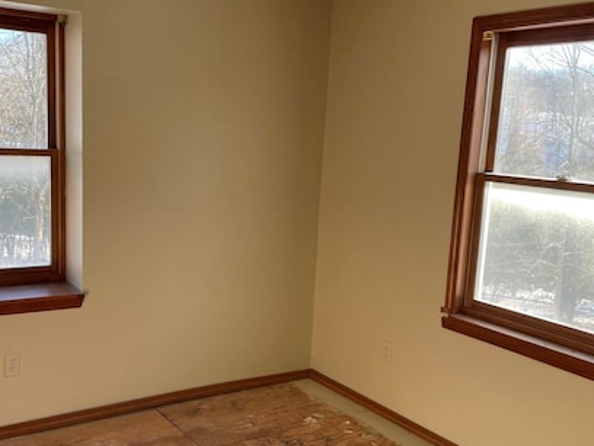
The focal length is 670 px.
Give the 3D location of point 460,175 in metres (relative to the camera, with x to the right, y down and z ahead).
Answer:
(0.75, -0.22, 3.15)

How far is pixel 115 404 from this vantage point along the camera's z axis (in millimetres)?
3408

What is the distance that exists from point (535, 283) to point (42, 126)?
2.41m

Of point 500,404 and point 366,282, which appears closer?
point 500,404

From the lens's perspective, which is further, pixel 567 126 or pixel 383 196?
pixel 383 196

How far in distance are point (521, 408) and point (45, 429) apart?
7.33ft

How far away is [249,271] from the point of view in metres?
3.82

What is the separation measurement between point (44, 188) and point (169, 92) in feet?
2.59

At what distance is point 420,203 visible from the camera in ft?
11.1

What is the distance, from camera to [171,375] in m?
3.59

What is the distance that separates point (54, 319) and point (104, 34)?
54.5 inches

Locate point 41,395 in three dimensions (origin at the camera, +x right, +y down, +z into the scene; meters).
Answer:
(-1.25, 0.85, 3.17)

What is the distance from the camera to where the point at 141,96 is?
10.8 feet

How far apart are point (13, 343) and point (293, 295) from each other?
1.63 meters

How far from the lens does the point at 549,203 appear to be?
290cm

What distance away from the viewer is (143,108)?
3287mm

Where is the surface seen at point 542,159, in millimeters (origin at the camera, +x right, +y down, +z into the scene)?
(1043, -268, 2937)

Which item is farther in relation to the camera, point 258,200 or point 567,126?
point 258,200

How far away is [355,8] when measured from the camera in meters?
3.72

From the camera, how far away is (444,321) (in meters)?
3.26

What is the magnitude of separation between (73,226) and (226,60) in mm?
1176
